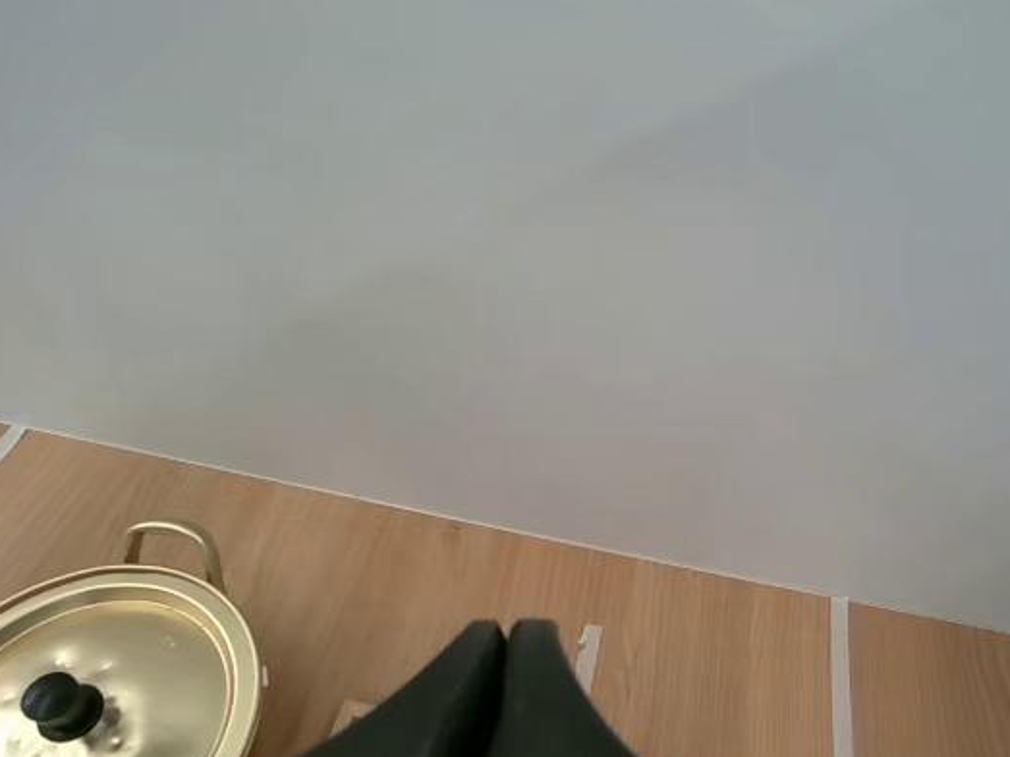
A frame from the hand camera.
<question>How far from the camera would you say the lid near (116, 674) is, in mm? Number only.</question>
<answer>374</answer>
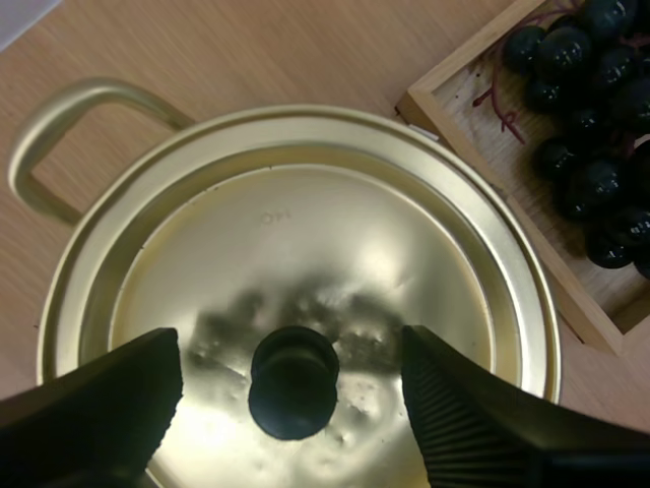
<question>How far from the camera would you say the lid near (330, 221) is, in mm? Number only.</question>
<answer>134</answer>
